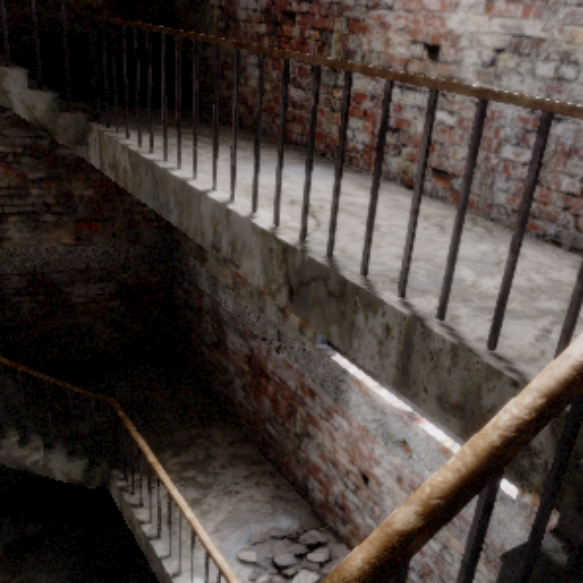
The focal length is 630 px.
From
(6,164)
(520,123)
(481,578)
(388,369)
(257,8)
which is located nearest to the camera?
(388,369)

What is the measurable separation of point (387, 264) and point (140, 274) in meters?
6.59

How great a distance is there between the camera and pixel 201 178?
13.8 ft

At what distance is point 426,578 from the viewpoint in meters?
4.87

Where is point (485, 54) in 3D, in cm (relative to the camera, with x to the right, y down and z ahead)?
(121, -142, 395)

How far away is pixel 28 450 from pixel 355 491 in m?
3.22

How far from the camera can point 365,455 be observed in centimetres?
550

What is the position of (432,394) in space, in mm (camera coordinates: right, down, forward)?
(524, 385, 2233)

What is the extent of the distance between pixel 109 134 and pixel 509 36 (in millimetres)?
3054

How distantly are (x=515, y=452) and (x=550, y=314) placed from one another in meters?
1.65

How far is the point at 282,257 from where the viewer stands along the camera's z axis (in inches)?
123

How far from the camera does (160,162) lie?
4.52 m

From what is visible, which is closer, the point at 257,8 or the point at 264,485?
the point at 257,8

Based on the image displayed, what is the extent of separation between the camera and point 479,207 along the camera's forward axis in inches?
160

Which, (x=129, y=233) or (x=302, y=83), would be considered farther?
(x=129, y=233)

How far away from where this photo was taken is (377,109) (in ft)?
16.2

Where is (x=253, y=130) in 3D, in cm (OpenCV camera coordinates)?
(-31, -152, 662)

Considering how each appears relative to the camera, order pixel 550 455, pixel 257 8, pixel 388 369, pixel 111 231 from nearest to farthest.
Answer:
1. pixel 550 455
2. pixel 388 369
3. pixel 257 8
4. pixel 111 231

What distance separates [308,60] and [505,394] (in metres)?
1.71

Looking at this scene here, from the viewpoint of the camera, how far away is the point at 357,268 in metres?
2.79

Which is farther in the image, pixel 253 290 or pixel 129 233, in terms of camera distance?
pixel 129 233

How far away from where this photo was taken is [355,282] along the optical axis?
2.61m

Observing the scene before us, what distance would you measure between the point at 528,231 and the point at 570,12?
3.81ft
